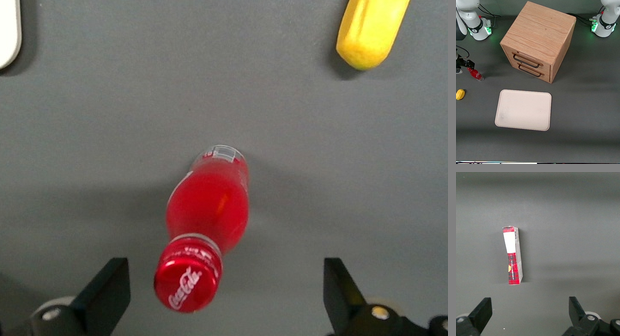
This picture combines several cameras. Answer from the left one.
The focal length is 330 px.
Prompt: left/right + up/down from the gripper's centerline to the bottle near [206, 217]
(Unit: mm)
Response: Go 9 millimeters to the left and 17 millimeters up.

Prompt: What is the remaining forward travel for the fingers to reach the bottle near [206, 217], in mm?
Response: The bottle near [206, 217]: 17 millimeters.

